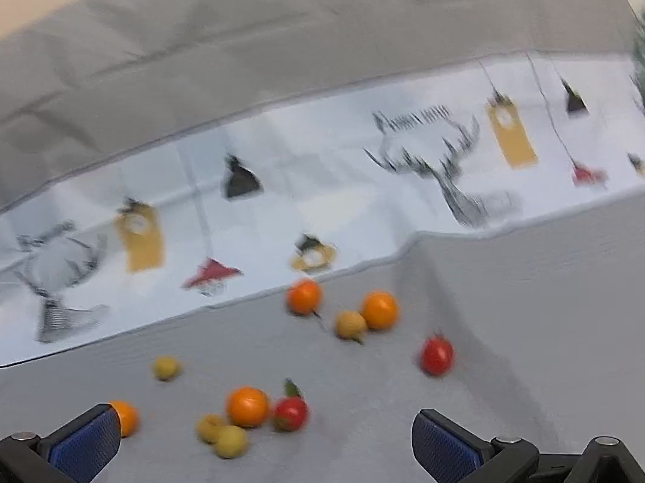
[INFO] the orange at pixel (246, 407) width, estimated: 0.038 meters
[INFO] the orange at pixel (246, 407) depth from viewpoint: 0.388 meters
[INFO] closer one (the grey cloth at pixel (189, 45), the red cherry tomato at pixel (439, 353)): the red cherry tomato
